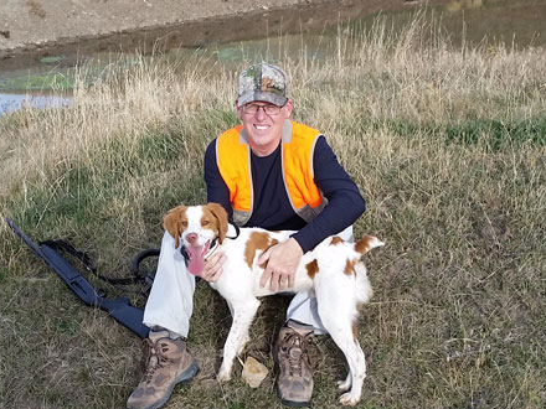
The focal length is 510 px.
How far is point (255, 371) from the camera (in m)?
2.92
